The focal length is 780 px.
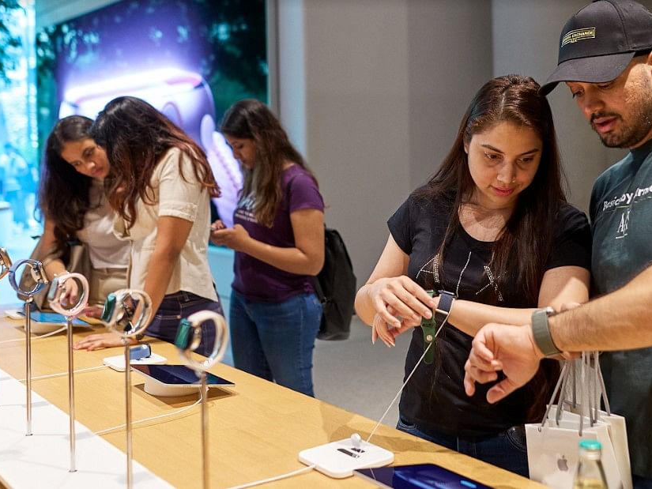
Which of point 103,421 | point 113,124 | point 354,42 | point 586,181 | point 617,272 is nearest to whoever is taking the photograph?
point 617,272

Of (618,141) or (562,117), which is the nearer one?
(618,141)

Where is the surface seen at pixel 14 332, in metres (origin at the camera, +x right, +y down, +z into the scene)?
(-1.07, 0.30, 2.73)

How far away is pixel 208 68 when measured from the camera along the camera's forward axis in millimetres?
5965

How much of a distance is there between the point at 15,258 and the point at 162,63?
6.35 feet

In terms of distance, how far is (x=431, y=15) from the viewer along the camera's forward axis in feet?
19.3

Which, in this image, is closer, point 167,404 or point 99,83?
point 167,404

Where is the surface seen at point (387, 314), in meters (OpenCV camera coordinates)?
(0.12, 0.13, 1.48)

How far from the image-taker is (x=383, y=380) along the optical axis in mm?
4791

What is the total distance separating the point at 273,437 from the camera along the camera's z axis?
5.18ft

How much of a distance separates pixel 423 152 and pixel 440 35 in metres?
0.90

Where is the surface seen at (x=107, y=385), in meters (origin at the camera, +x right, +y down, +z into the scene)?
(-0.55, 0.36, 1.99)

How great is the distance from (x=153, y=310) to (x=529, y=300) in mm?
1220

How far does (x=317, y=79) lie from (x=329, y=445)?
4.23m

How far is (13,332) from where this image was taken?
273 cm

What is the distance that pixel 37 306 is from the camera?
2.92 meters

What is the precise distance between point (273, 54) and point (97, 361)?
3787mm

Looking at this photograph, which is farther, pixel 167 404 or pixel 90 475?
pixel 167 404

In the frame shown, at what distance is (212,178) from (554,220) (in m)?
1.17

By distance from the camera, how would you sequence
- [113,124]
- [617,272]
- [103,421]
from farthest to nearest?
[113,124], [103,421], [617,272]

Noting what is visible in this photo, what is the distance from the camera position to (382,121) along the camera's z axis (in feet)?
18.9

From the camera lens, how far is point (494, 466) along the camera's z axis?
1.39m

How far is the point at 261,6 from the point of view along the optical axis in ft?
18.3
